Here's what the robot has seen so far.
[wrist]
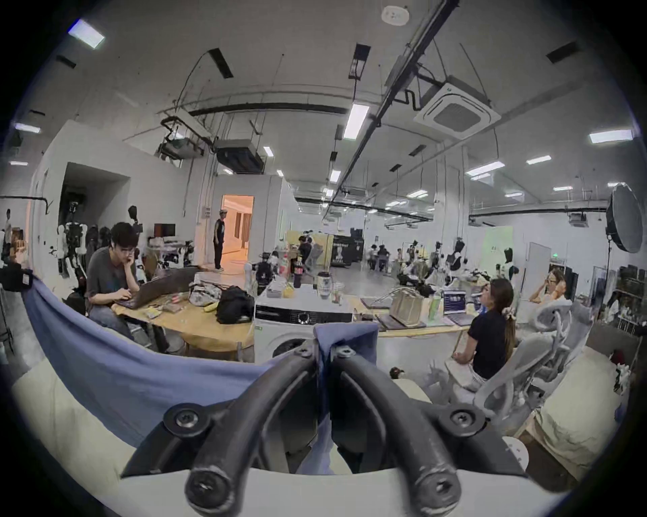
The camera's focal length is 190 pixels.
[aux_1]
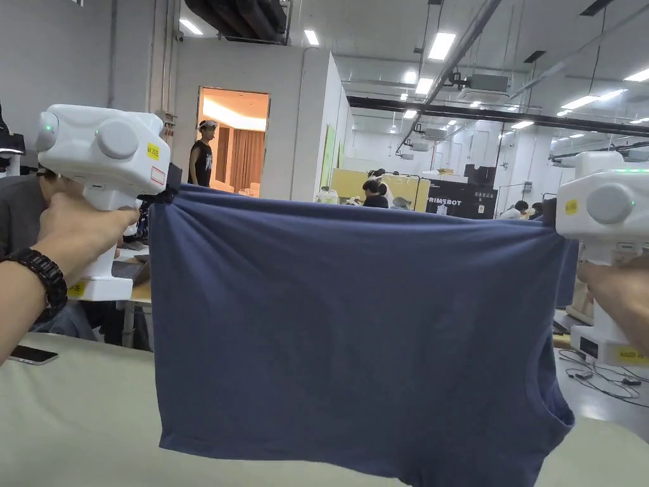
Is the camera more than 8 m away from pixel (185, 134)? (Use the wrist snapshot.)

No

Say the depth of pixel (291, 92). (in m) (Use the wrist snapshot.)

2.79

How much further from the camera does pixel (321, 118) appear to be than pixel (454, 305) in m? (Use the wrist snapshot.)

3.66

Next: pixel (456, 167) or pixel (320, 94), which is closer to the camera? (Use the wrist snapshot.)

pixel (320, 94)

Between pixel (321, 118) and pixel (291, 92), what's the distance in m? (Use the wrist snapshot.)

2.62

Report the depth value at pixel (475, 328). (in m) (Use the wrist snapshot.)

0.89

